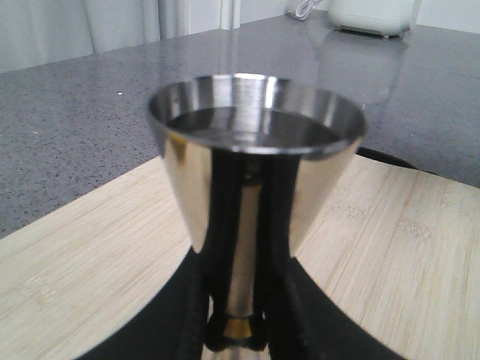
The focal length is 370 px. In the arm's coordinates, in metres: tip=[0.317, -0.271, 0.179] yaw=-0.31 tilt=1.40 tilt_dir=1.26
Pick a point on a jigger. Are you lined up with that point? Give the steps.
Jigger: pixel (256, 190)
Spot straight below the gripper: (239, 270)
Gap right in the image ≈ -0.001 m
Gap up in the image ≈ -0.031 m, after correcting for the viewing angle (in raw pixels, the point is above the landing spot)
Image right, in the arm's axes = (cos(yaw), sin(yaw)) = (cos(-0.31), sin(-0.31)) = (0.952, -0.305)
Image up, in the arm's axes = (-sin(yaw), cos(yaw)) = (0.305, 0.952)
Move = gap right × image right + gap up × image up = -0.001 × (0.952, -0.305) + (-0.031) × (0.305, 0.952) = (-0.010, -0.029) m
Target = tip + move = (0.317, -0.271) + (-0.010, -0.029) = (0.307, -0.300) m
Length of the move = √((-0.010)² + (-0.029)²) = 0.031 m
Lined up (within 0.02 m)? 0.031 ≥ 0.02, so no
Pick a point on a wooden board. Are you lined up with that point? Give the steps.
Wooden board: pixel (391, 247)
Spot straight below the gripper: (239, 270)
Gap right in the image ≈ 0.097 m
Gap up in the image ≈ 0.086 m
Image right, in the arm's axes = (cos(yaw), sin(yaw)) = (cos(-0.31), sin(-0.31)) = (0.952, -0.305)
Image up, in the arm's axes = (-sin(yaw), cos(yaw)) = (0.305, 0.952)
Move = gap right × image right + gap up × image up = 0.097 × (0.952, -0.305) + 0.086 × (0.305, 0.952) = (0.119, 0.052) m
Target = tip + move = (0.317, -0.271) + (0.119, 0.052) = (0.436, -0.219) m
Length of the move = √(0.119² + 0.052²) = 0.130 m
Lined up (within 0.02 m)? 0.130 ≥ 0.02, so no
